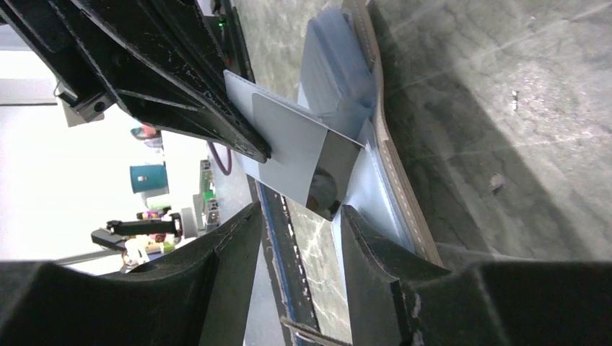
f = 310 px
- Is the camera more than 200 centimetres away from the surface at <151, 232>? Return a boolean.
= false
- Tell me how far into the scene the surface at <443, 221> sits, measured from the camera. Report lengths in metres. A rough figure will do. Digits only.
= 0.14
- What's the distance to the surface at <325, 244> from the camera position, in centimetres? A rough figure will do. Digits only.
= 25
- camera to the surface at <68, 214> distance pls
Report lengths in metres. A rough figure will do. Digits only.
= 2.51
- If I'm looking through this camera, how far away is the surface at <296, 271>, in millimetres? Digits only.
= 326
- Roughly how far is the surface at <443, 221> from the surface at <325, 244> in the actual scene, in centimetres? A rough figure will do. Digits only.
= 13
